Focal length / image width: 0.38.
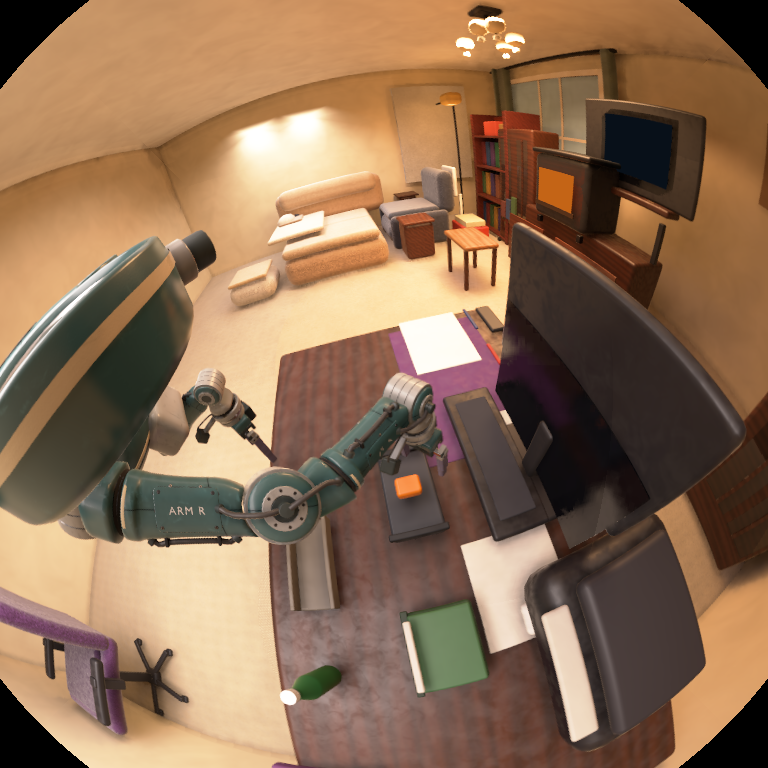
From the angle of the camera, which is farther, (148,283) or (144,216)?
(144,216)

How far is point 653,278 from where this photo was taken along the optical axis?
1487 millimetres

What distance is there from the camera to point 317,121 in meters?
3.000

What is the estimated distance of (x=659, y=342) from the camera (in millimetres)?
203

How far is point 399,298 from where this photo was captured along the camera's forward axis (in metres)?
2.666

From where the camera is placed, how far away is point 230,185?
3.413 metres

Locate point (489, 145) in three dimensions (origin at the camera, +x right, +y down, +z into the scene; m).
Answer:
(1.404, -3.173, 2.787)

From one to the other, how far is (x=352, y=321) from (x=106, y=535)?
2466mm

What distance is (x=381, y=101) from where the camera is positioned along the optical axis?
9.504 ft

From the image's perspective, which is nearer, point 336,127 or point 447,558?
point 447,558

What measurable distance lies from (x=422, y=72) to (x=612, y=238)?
3810mm

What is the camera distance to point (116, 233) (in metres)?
2.025

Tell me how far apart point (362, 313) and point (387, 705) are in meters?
2.608

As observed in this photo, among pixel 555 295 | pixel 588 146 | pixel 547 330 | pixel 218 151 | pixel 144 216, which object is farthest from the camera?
pixel 218 151

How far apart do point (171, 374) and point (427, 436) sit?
1.207 feet

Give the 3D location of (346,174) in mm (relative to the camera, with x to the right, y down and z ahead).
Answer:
(-587, -3277, 3723)

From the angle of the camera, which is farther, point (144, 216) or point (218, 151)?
point (218, 151)

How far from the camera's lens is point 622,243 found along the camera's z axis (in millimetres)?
1649

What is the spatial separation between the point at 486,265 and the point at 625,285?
5.367ft

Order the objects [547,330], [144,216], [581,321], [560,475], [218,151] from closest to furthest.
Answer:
[581,321], [547,330], [560,475], [144,216], [218,151]

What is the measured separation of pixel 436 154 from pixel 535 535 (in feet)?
16.405

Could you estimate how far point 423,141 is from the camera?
337.5cm

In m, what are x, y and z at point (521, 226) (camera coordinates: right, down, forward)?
(0.236, -0.270, 0.411)
